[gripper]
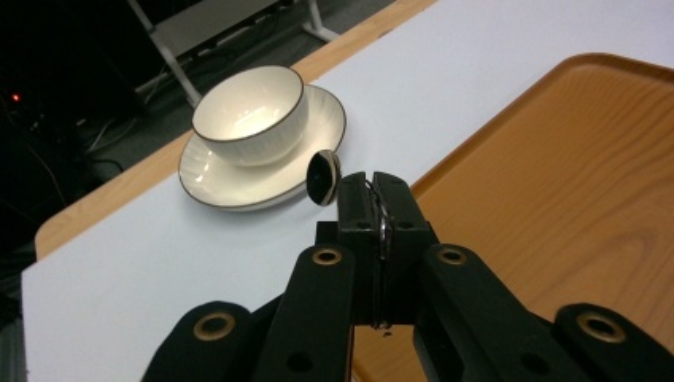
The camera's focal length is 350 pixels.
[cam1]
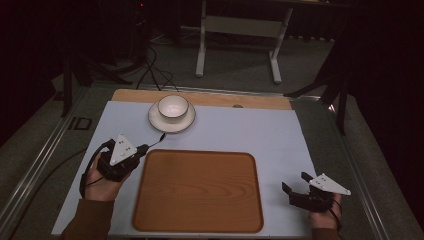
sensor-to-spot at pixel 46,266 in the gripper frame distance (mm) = 358
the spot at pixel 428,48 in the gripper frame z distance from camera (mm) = 445
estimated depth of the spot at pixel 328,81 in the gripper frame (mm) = 449
